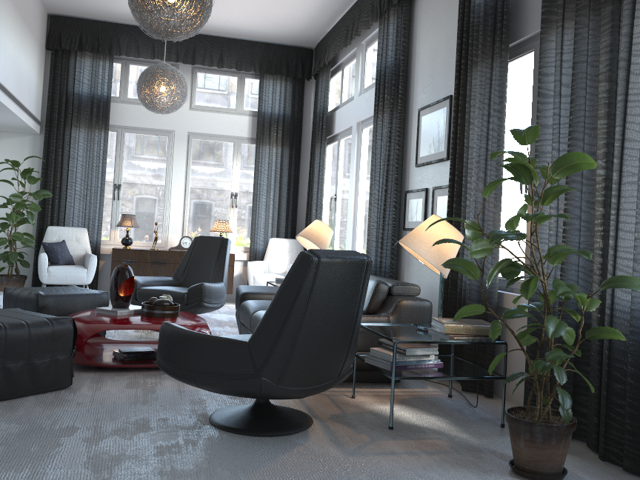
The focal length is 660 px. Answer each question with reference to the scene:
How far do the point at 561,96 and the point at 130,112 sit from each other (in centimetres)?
599

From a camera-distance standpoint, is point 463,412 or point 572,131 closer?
point 572,131

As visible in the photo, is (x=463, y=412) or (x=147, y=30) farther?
(x=147, y=30)

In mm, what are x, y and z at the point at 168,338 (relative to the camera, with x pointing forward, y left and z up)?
(2913, 666, -434)

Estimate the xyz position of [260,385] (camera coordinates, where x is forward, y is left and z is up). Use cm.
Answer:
(266, 24, -58)

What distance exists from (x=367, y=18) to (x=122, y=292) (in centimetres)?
356

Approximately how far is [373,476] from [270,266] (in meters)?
5.85

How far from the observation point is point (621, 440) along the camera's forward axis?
8.81ft

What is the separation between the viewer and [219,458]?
8.34 ft

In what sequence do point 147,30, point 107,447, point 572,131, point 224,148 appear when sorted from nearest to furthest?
point 107,447 → point 572,131 → point 147,30 → point 224,148

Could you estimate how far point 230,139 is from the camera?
8.29m

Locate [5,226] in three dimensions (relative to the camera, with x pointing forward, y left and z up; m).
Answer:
(7.08, 3.37, 0.15)

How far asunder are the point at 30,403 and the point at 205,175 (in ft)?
17.4

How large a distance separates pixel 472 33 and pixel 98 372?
10.2 ft

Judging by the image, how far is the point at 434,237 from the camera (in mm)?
3390

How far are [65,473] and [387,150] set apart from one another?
387 cm

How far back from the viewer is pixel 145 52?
784cm

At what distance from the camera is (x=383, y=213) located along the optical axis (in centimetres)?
553

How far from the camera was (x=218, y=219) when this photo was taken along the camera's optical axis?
830cm

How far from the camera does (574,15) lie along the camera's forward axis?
3.16m

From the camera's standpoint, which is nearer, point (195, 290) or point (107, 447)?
point (107, 447)

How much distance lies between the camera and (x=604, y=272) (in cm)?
284

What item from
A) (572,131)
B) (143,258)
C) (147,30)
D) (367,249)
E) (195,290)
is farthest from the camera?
(143,258)
